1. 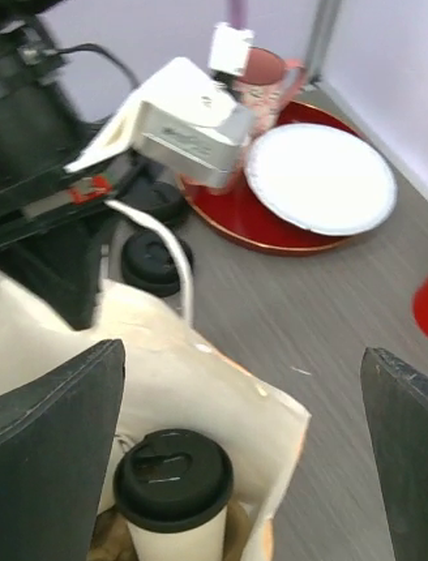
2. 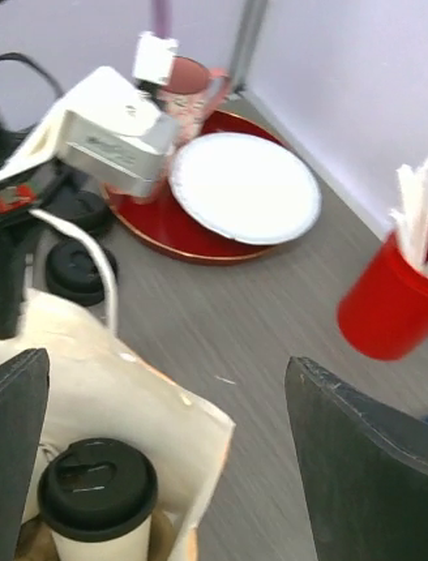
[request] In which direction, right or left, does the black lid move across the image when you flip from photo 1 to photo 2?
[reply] left
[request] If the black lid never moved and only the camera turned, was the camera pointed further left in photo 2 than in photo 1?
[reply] no
